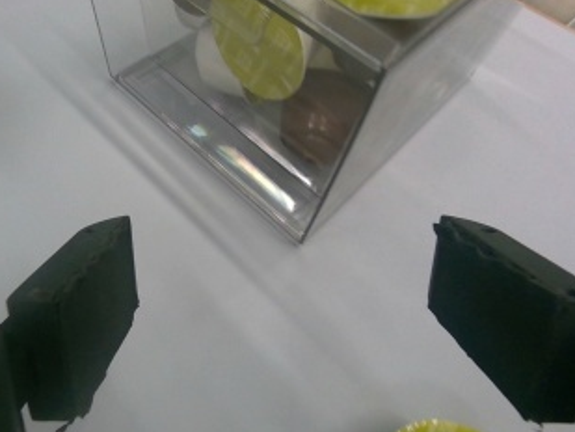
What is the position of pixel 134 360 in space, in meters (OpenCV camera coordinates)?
(-0.064, 0.061, 0.165)

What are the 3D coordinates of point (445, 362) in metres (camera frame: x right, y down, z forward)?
(0.072, 0.067, 0.191)

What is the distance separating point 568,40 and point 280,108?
10.95 inches

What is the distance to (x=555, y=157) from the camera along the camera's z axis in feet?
0.88

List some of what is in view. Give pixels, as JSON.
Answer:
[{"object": "yellow capsule lid", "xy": [436, 431]}, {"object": "box", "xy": [339, 133]}]

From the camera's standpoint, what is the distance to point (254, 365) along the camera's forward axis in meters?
0.17

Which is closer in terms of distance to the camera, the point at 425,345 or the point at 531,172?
the point at 425,345

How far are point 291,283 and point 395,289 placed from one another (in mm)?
52

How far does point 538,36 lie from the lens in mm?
334

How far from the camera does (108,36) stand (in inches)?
8.49

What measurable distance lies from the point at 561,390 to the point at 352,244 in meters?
0.14

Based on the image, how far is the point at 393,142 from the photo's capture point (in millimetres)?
240

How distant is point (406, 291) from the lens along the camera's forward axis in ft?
0.67

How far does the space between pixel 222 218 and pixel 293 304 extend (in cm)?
5.6

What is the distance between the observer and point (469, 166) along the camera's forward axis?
25.2 centimetres

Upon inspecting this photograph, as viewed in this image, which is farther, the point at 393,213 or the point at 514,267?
the point at 393,213

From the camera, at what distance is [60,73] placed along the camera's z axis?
0.764 feet

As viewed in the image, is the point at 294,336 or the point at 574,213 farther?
the point at 574,213
